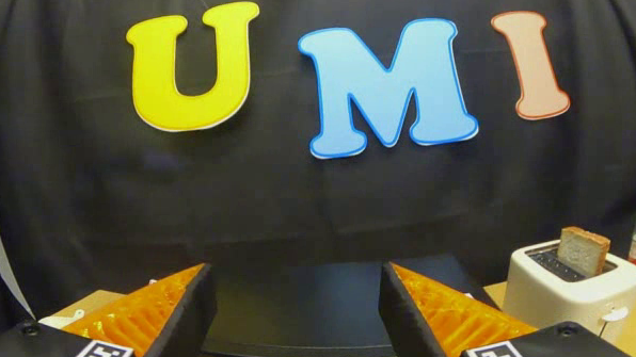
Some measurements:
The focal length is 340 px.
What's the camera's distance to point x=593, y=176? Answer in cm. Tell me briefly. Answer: Its depth is about 63 cm.
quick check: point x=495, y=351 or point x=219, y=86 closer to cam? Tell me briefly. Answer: Point x=495, y=351, it seems.
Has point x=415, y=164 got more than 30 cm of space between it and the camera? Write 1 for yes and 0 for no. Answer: 1
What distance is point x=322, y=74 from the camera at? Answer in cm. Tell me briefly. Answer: About 63 cm.
